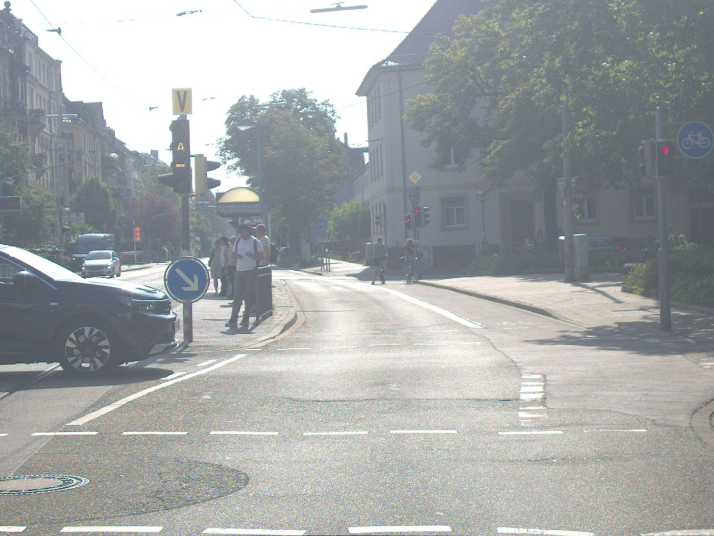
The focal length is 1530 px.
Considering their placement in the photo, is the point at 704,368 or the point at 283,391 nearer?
the point at 283,391

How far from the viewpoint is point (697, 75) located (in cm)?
2915

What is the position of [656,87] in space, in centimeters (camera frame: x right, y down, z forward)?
(578, -346, 2964)

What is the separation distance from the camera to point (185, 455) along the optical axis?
1066cm

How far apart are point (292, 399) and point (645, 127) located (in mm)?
17019

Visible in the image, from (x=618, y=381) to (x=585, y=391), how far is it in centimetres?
84

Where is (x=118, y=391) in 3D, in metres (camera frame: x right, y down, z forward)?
(-2.40, 1.24, 15.38)

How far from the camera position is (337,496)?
8.92 metres

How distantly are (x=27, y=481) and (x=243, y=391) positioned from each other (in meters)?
5.86

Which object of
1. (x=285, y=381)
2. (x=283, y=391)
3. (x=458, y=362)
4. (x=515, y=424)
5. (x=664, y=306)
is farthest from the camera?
(x=664, y=306)

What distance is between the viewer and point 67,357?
17140 mm

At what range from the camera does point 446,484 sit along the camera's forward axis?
9392 mm

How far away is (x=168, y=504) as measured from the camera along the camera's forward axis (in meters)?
8.73

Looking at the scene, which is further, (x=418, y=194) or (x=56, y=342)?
(x=418, y=194)

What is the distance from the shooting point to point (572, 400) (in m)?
13.9

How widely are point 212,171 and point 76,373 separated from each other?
6150 mm

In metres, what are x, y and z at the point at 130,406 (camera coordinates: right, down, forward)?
(-2.07, 1.26, 13.96)

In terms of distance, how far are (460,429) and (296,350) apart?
898 centimetres

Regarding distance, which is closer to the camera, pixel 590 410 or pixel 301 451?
pixel 301 451

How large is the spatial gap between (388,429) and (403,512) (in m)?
3.83

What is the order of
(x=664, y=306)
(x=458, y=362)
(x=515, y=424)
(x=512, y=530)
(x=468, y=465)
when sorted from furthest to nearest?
1. (x=664, y=306)
2. (x=458, y=362)
3. (x=515, y=424)
4. (x=468, y=465)
5. (x=512, y=530)

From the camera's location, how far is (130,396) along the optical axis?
14807mm

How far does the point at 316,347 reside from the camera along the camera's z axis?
852 inches
